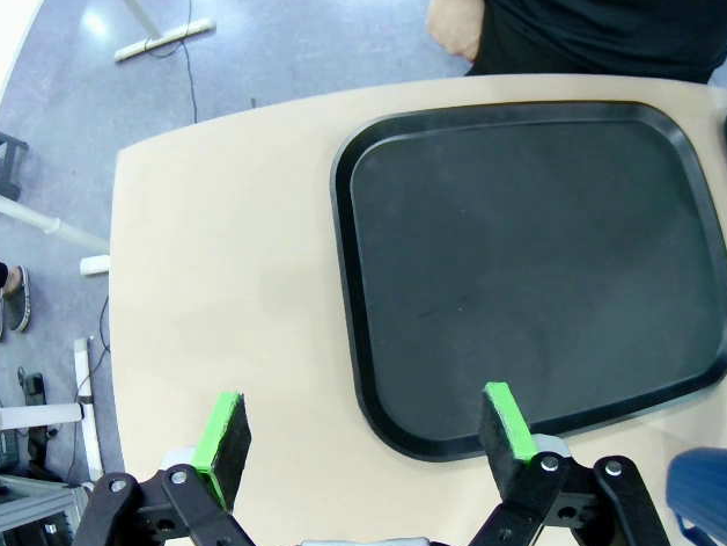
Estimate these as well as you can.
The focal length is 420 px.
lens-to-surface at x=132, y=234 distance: 13.4 inches
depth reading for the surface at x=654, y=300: 11.3 inches
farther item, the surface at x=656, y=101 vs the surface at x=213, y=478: The surface at x=656, y=101
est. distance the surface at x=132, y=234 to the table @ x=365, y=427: 10.3 inches
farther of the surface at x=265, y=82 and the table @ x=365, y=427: The surface at x=265, y=82
